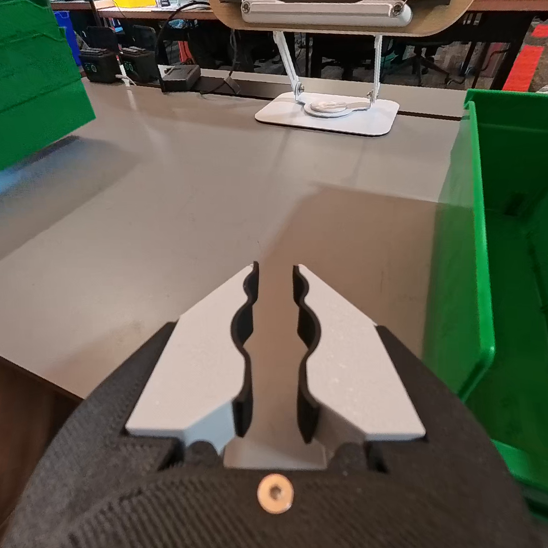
Depth estimate for point (169, 282), please. (Unit: millimetres)
Answer: 253
Camera-to-point (128, 324) range in millimetres?
Answer: 223
ok so point (232, 142) and point (519, 116), which one is further away from the camera in this shot
Answer: point (232, 142)
Which of point (315, 376) and point (462, 167) is at the greater distance from the camera?
Answer: point (462, 167)
